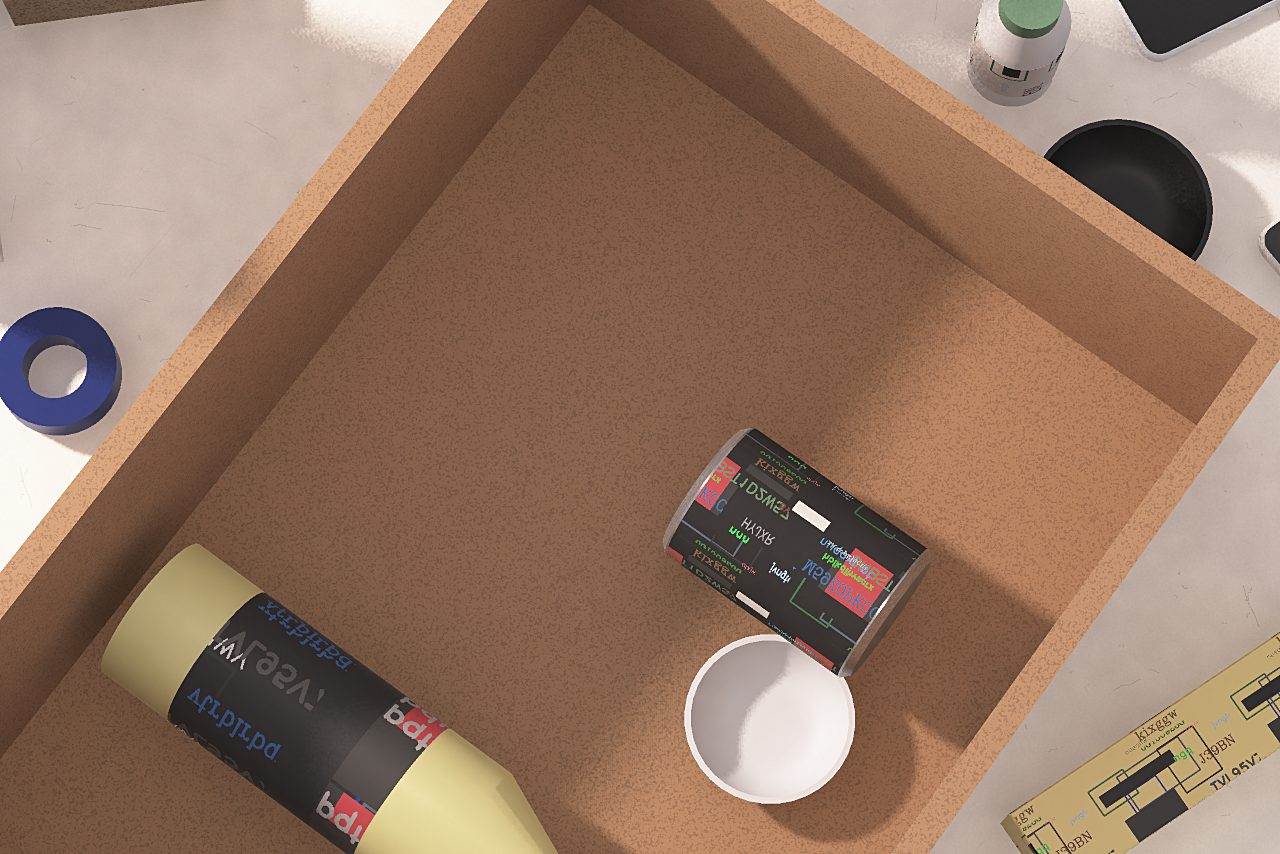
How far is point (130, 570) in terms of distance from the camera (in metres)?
1.64

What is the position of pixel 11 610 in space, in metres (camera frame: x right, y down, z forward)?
(-0.276, 0.081, 1.496)

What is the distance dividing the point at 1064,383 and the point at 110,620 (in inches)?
19.05

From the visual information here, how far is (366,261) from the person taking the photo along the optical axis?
5.454 feet

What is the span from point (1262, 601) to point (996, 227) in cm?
23.0

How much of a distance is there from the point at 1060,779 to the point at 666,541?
0.22 m

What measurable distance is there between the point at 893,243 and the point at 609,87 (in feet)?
0.54

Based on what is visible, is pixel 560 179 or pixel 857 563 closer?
pixel 857 563

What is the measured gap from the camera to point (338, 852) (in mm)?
1633

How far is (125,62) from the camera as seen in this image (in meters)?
1.73

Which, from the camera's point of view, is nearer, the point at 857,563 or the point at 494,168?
the point at 857,563

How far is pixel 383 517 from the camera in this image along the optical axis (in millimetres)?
1671

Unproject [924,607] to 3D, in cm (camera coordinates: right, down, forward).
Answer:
(13.9, 8.8, 166.2)

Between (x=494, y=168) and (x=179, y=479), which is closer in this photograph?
(x=179, y=479)

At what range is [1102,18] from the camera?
173.6cm

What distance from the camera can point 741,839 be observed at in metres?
1.64

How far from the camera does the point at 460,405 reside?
1.68m

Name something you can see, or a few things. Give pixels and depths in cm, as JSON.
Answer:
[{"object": "can", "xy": [796, 551], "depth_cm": 158.5}]
